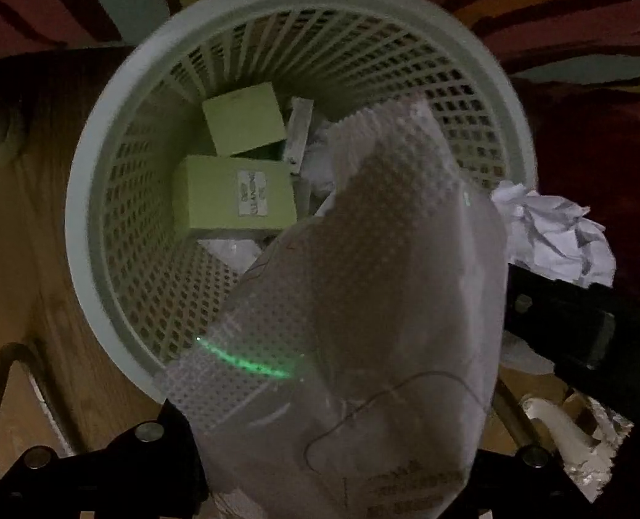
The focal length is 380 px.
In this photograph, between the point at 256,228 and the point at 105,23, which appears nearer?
the point at 105,23

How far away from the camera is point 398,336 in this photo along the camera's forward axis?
0.190 feet

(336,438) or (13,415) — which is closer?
(336,438)

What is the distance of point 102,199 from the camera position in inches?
5.55

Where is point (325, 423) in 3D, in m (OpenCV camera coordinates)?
(0.001, 0.030, 0.065)

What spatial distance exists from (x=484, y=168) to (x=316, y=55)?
0.13 metres

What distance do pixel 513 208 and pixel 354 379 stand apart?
0.08 meters

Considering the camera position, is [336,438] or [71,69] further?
[71,69]

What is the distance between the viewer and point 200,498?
6.9 cm

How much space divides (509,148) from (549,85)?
16.3cm

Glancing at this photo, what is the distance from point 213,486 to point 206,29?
153 millimetres

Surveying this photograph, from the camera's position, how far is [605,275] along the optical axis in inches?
3.85

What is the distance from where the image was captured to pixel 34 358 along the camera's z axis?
0.35m

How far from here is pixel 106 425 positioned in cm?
43.1

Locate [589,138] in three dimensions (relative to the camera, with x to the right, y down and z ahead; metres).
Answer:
(0.218, -0.097, 0.236)

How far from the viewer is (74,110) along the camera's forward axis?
0.966 ft

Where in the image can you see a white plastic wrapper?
(378, 315)

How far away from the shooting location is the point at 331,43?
0.626 feet

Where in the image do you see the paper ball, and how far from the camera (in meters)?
(557, 235), 0.101 meters

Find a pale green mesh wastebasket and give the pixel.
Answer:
(100, 215)
